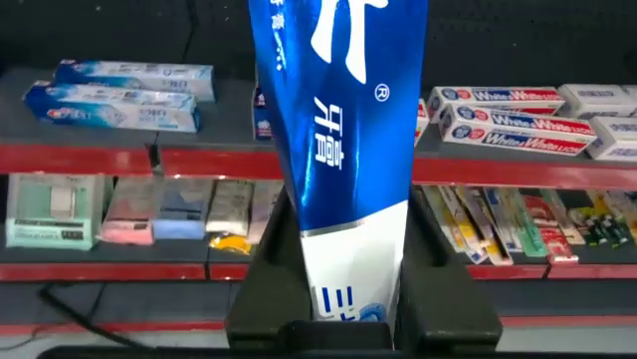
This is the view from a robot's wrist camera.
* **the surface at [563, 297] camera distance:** 1188 mm.
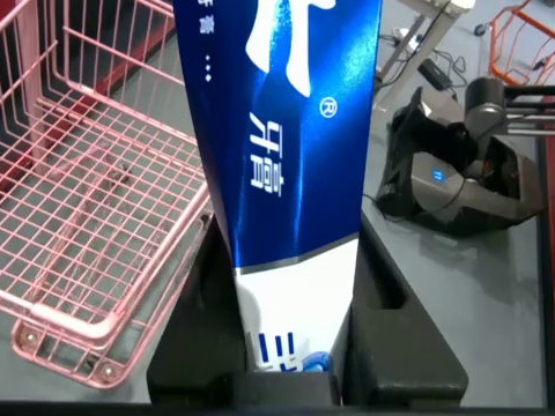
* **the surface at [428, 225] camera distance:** 1563 mm.
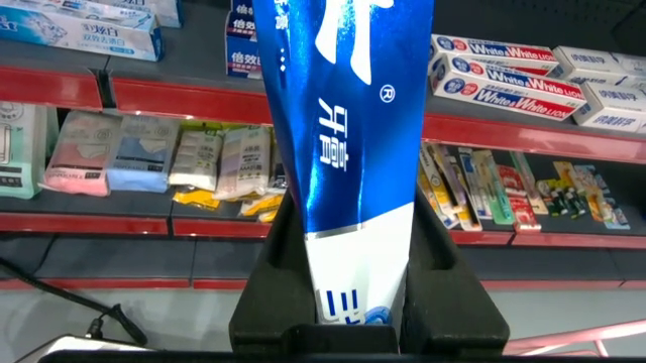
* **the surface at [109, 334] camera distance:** 1016 mm.
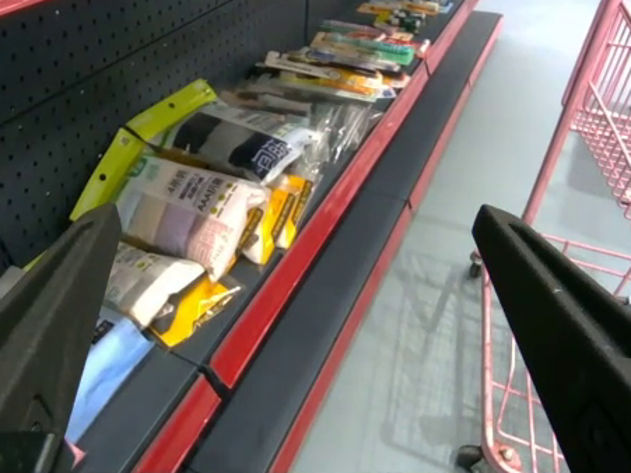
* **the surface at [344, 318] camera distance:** 1017 mm.
